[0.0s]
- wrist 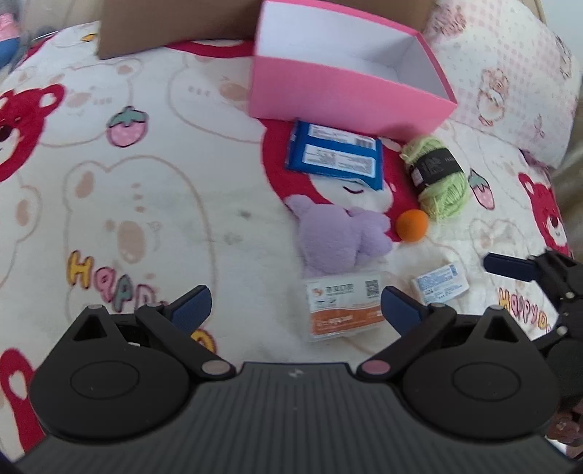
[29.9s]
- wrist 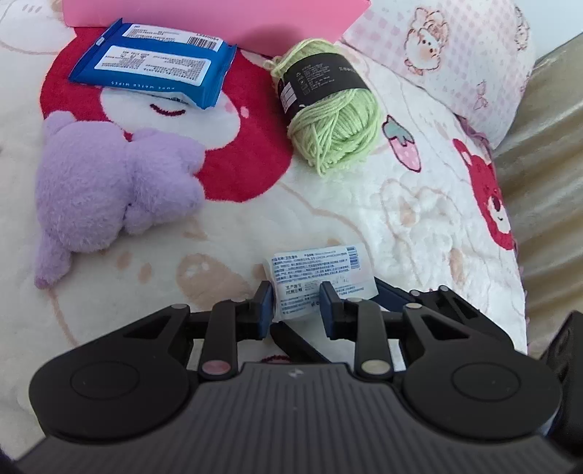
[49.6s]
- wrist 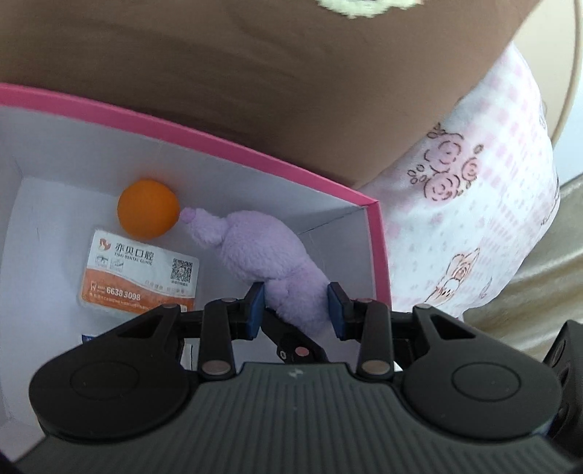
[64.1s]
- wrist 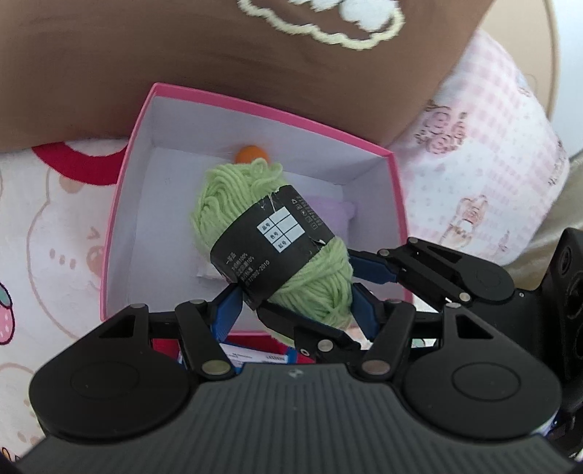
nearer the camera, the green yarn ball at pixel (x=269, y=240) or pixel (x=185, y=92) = green yarn ball at pixel (x=269, y=240)
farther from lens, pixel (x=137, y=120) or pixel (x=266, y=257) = pixel (x=137, y=120)
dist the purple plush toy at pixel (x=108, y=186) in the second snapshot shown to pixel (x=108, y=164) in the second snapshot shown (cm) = 1.2
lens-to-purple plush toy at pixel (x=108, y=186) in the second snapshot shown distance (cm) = 10.8
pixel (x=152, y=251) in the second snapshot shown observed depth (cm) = 13.6
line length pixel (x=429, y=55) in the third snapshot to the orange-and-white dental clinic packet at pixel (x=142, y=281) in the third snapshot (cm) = 22.5
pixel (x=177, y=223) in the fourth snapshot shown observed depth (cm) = 26.4
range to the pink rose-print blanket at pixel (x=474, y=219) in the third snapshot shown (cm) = 25.9
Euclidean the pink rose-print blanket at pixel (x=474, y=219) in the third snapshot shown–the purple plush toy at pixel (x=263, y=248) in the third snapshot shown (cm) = 25.3
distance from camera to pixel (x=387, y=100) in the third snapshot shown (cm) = 14.9
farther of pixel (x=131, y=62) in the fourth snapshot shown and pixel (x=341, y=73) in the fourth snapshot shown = pixel (x=341, y=73) in the fourth snapshot shown
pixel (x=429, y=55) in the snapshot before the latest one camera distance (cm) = 12.4
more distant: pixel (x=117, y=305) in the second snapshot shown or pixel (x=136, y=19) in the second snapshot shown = pixel (x=136, y=19) in the second snapshot shown
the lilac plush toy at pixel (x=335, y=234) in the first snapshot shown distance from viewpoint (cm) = 26.7
